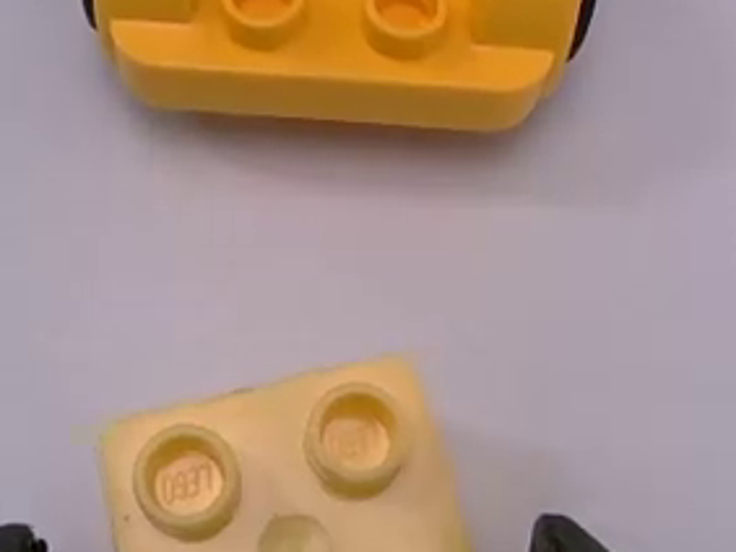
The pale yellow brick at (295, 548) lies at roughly 9 cm from the camera.
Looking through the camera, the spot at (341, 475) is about 9 cm away.
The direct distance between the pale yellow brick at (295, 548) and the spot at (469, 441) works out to 3 cm.
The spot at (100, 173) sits 13 cm from the camera.
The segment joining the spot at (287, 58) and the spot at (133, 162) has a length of 3 cm.
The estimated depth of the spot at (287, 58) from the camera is 11 cm.
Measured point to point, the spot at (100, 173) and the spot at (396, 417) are 6 cm apart.
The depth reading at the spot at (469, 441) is 12 cm.
